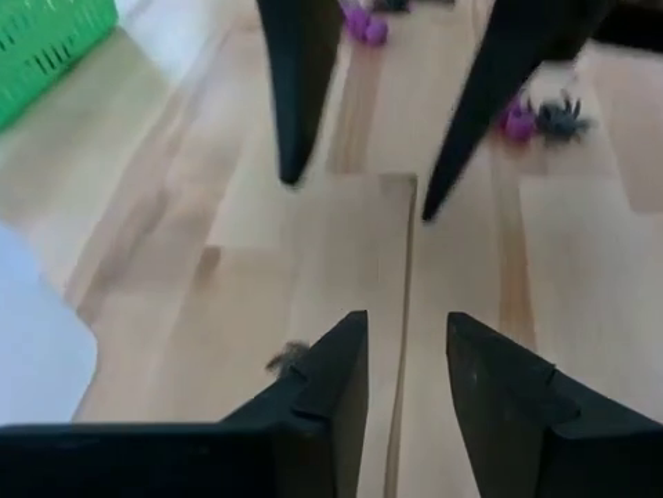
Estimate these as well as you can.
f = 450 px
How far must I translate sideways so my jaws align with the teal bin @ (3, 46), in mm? left: 207
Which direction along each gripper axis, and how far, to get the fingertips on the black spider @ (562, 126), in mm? right: 80 / up: 40 / forward: 119
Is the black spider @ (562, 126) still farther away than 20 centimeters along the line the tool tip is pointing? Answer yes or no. no
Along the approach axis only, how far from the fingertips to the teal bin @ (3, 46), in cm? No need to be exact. 16
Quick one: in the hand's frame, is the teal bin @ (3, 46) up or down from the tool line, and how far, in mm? up: 78
